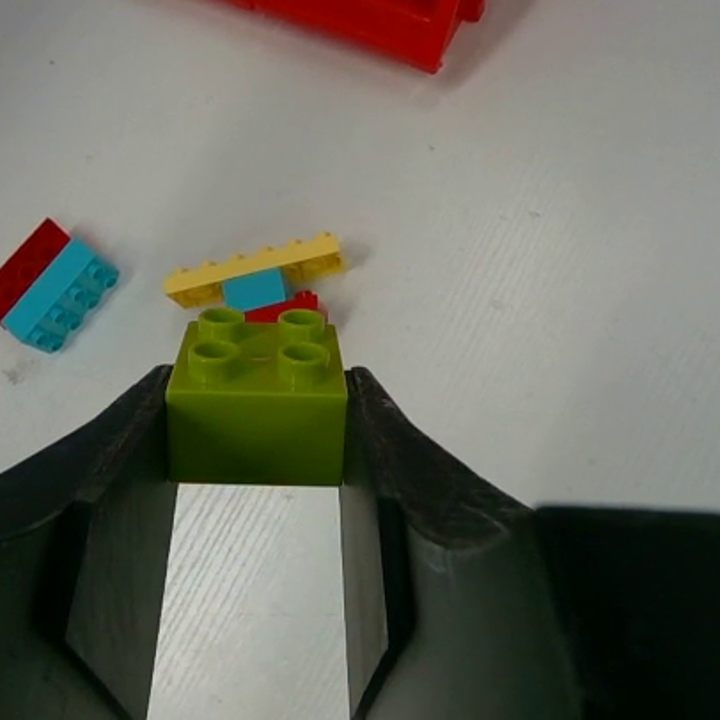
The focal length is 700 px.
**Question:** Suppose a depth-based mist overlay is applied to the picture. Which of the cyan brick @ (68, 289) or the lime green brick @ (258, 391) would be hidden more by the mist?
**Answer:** the cyan brick

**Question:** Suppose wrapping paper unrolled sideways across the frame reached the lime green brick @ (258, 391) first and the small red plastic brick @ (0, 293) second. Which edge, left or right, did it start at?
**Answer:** right

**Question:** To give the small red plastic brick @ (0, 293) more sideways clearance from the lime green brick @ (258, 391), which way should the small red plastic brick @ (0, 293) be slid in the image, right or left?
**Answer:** left

